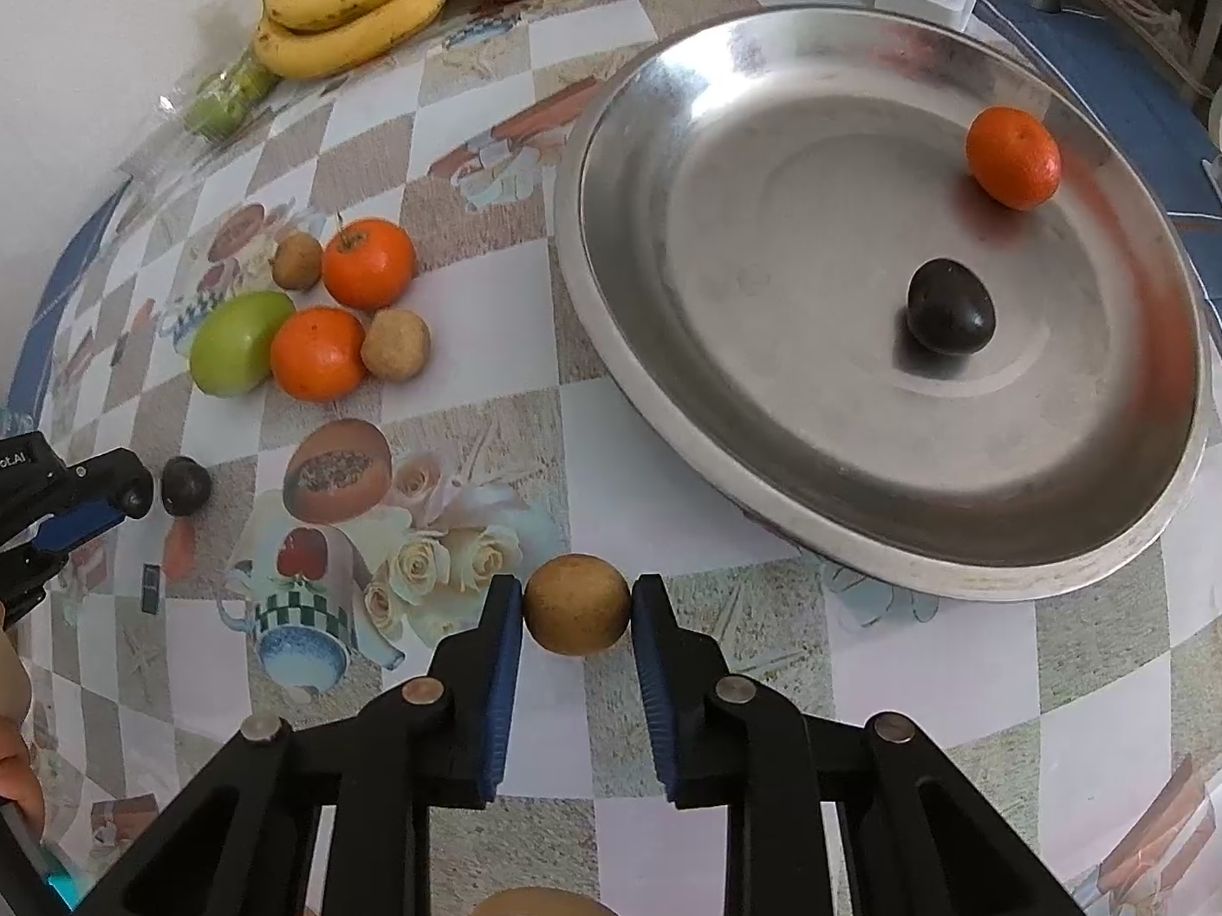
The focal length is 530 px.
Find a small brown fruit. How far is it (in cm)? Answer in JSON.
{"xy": [575, 595], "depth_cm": 11.6}
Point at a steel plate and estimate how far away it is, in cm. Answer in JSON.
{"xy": [753, 192], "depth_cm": 16.4}
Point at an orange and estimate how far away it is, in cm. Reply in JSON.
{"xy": [367, 263], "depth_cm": 17.2}
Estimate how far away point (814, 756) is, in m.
0.065
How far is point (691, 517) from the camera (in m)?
0.141
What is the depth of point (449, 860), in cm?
12.6
